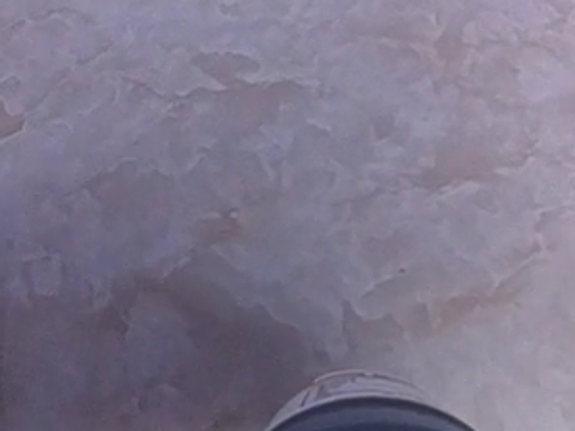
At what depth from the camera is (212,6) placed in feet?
0.973

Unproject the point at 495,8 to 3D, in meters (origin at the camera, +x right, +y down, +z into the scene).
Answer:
(0.093, -0.095, 0.290)

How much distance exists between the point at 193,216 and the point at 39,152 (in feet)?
0.246

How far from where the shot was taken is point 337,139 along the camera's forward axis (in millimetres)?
269

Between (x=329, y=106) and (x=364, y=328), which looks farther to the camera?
(x=329, y=106)

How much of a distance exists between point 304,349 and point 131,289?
6.9cm

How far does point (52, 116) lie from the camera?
0.281 meters

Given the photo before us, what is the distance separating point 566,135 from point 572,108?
0.56 inches

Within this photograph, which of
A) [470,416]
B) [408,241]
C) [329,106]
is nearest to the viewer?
[470,416]

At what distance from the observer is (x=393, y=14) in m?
0.291

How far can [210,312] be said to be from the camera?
24.6 cm

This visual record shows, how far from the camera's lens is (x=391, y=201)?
25.8 centimetres

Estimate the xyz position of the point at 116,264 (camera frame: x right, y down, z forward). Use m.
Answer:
(-0.066, 0.018, 0.255)

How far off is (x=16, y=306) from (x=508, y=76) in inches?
8.80

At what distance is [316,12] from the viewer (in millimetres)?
293

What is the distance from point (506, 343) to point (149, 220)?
0.469 feet

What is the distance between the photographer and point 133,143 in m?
0.273

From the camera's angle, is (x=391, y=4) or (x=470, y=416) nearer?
(x=470, y=416)

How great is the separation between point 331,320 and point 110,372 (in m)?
0.084

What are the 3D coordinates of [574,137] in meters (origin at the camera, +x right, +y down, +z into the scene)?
(0.119, -0.033, 0.265)

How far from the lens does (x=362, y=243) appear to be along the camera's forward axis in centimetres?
25.3

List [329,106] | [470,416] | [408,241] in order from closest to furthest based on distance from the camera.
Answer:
1. [470,416]
2. [408,241]
3. [329,106]

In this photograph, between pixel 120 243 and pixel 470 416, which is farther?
pixel 120 243
